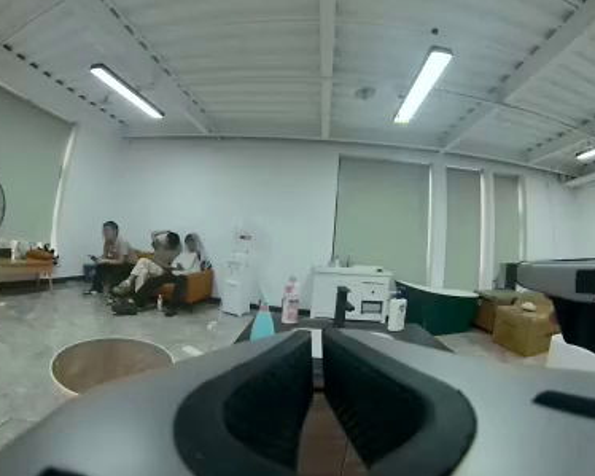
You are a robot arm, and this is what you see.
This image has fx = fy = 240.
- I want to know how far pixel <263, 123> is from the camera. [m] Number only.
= 3.423
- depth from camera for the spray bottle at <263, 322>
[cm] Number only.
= 80.9
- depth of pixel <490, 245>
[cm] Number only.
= 328.2
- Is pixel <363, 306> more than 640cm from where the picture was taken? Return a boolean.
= false
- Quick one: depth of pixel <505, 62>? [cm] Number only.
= 140.6
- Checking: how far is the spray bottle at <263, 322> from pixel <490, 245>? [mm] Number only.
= 4091
